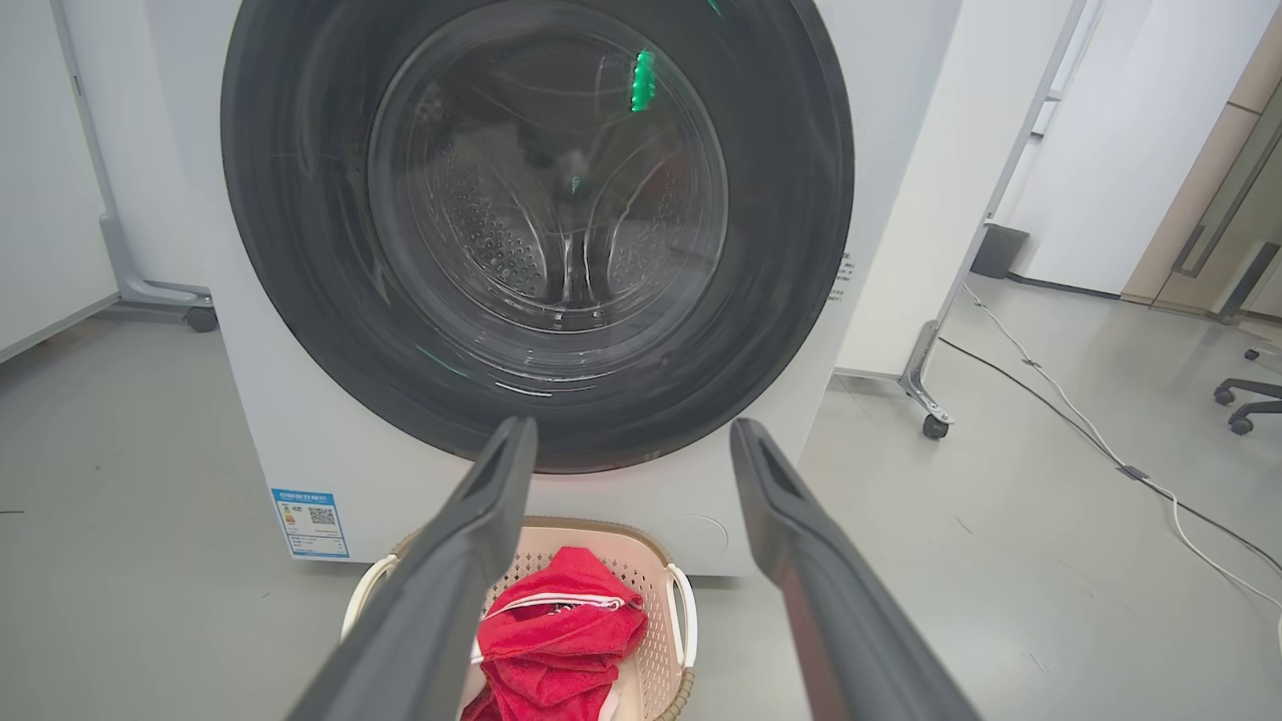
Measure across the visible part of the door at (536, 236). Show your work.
Physical size ≈ 47.2 cm
Edge pixels: (241, 236), (845, 236)
Apparent size = 845 − 241 = 604 px
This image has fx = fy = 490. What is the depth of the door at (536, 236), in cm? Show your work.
Depth = focal length × physical size / apparent size = 490 × 47.2 / 604 = 38.3 cm
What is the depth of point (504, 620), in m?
0.43
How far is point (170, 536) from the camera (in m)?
0.51
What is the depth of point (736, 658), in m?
0.56
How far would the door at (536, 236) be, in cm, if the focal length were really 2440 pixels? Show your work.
Depth = focal length × physical size / apparent size = 2440 × 47.2 / 604 = 190.7 cm
